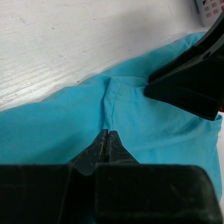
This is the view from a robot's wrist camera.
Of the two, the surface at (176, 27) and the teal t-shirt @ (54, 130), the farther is the surface at (176, 27).
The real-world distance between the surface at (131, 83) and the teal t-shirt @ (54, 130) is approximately 10.3 centimeters.
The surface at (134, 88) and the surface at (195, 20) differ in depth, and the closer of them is the surface at (134, 88).
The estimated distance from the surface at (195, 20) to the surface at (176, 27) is 6.4 centimeters.
